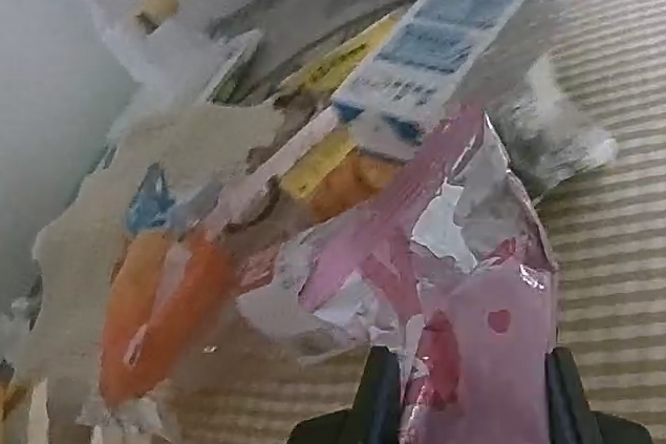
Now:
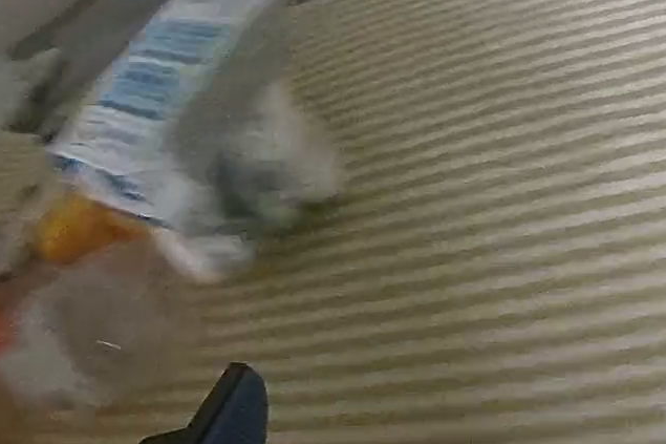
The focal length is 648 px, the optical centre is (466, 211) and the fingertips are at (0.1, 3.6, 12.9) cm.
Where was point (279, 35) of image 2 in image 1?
[551, 12]
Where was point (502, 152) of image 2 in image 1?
out of view
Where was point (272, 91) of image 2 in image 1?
[541, 65]
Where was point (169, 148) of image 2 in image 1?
[454, 102]
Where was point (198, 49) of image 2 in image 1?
[479, 16]
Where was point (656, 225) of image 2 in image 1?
out of view
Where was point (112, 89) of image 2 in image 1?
[392, 47]
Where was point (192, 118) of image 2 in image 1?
[474, 77]
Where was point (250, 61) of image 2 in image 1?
[526, 32]
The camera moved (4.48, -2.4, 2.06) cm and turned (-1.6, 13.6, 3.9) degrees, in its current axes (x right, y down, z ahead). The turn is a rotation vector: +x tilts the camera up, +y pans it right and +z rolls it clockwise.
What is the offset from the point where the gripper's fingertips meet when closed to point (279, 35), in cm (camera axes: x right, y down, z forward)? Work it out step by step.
Match in image 1: (551, 12)
Lens distortion: too large to triangulate
Estimated depth ≈ 26.5 cm
Right of the camera ≈ -8.1 cm
Down from the camera ≈ -7.6 cm
Offset = (right, down, depth) − fingertips = (-8.1, -7.6, 26.5) − (0.1, 3.6, 12.9) = (-8.2, -11.2, 13.6) cm
Would closing now pinch that exact spot? no
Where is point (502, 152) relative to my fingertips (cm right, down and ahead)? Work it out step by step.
Match in image 1: out of view, so can't triangulate
Estimated depth ≈ 26.0 cm
Right of the camera = (x − centre x) × depth / focal length = (502 − 466) × 26.0 / 648 = 1.4 cm
Down from the camera = (y − centre y) × depth / focal length = (152 − 211) × 26.0 / 648 = -2.4 cm
Offset = (right, down, depth) − fingertips = (1.4, -2.4, 26.0) − (0.1, 3.6, 12.9) = (1.3, -6.0, 13.1) cm
Would closing now pinch that exact spot? no
